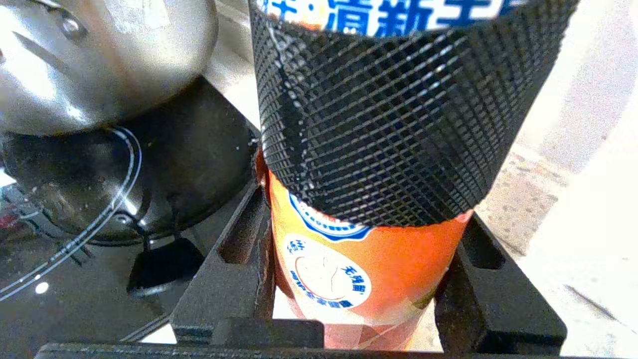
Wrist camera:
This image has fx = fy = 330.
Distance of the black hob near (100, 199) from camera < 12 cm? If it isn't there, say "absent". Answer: no
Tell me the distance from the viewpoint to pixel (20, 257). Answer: 18.1 cm
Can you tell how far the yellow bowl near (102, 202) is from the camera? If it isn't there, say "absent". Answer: absent
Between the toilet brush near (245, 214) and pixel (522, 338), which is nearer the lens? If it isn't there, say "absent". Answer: absent
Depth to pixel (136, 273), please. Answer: 17.5 cm
